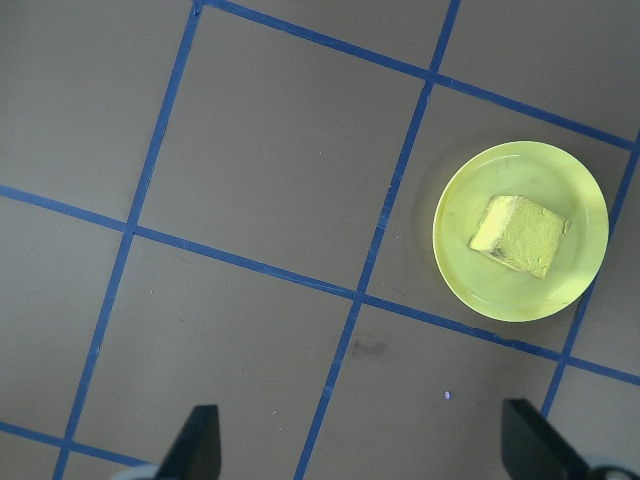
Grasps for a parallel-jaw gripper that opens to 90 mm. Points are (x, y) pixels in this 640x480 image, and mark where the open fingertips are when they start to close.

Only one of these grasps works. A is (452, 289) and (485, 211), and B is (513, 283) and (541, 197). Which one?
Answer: B

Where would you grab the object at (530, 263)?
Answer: [[476, 259], [552, 210]]

